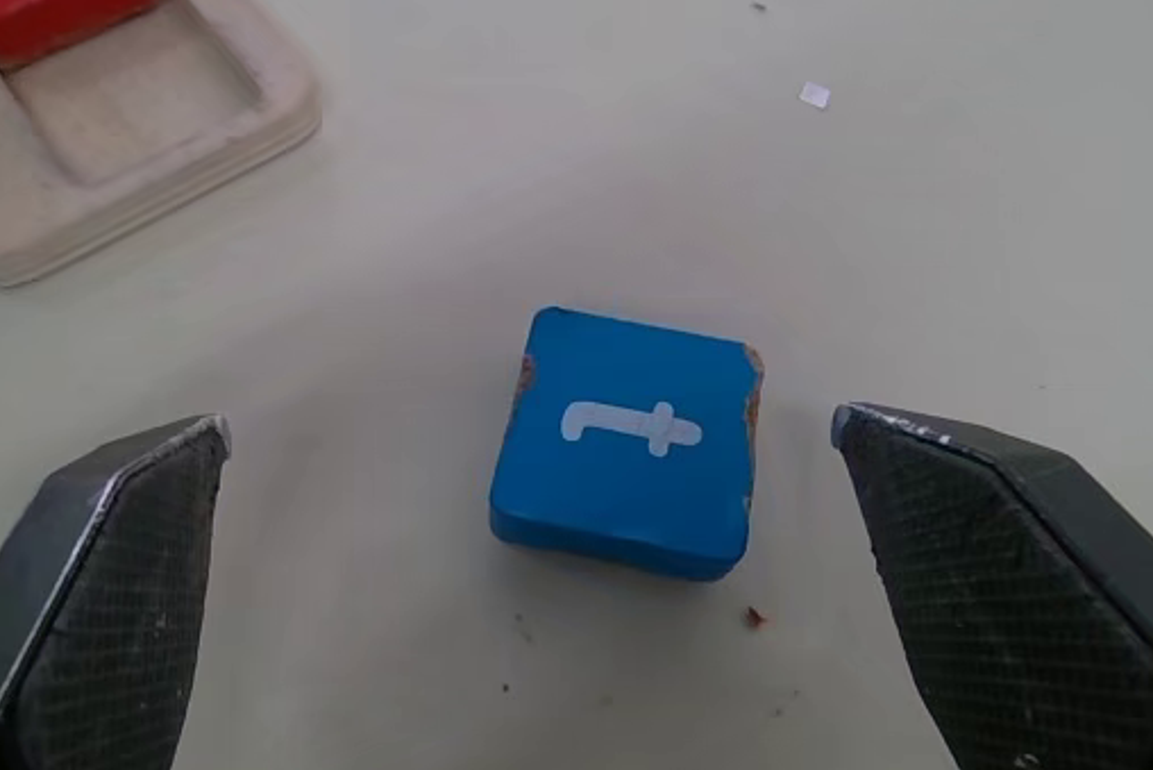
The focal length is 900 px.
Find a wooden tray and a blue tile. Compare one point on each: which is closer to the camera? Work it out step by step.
Wooden tray: at (62, 153), depth ≈ 14.7 cm
Blue tile: at (627, 464), depth ≈ 10.6 cm
Depths: 10.6 < 14.7
Answer: blue tile
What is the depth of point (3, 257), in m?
0.135
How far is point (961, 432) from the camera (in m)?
0.082
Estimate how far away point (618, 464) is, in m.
0.106
